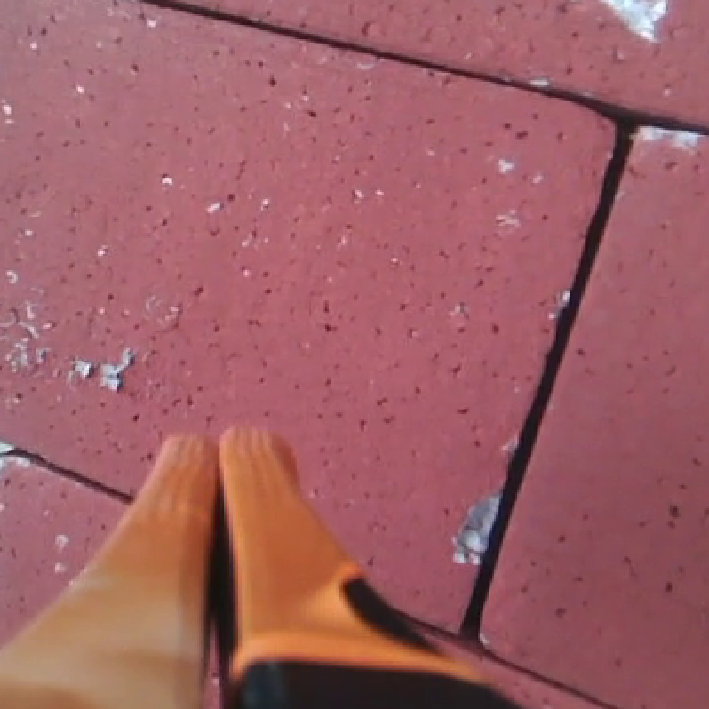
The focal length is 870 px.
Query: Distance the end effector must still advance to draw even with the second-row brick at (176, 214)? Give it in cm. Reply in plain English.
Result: Moving straight along its axis, the tool tip reaches the level of the second-row brick at (176, 214) after 10.3 cm.
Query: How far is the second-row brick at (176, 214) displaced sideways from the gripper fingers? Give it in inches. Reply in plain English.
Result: The left/right gap between the gripper fingers and the second-row brick at (176, 214) measures 0.4 in to the left.
